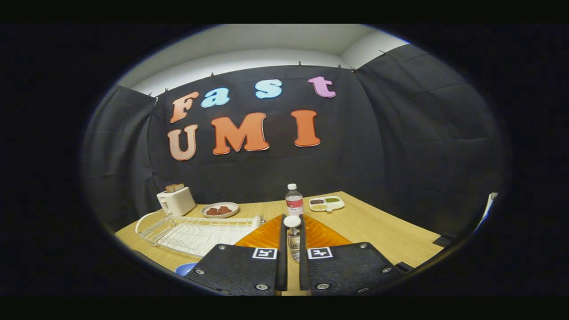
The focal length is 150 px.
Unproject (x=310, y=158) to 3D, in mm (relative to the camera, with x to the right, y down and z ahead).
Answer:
(119, -45, 807)

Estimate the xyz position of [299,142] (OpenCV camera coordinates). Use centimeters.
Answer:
(6.1, -14.9, 79.6)

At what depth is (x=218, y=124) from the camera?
761 mm

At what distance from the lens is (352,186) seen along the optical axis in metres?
0.836

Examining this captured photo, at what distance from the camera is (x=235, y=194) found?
0.784m

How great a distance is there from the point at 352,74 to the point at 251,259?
120.3cm

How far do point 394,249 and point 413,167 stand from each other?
0.604 metres

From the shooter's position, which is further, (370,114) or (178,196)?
(370,114)

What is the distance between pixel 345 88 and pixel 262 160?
2.534 ft

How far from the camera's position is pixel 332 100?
80.4 centimetres

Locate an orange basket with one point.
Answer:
(262, 238)

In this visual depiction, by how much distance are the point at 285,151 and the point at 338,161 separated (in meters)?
0.321

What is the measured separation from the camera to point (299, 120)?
79.0cm

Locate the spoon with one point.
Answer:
(292, 222)

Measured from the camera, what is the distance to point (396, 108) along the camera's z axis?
24.48 inches

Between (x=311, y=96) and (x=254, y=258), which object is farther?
(x=311, y=96)

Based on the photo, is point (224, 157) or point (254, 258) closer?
point (254, 258)

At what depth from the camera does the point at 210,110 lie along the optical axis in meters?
0.756

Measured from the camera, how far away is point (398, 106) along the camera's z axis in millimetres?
607
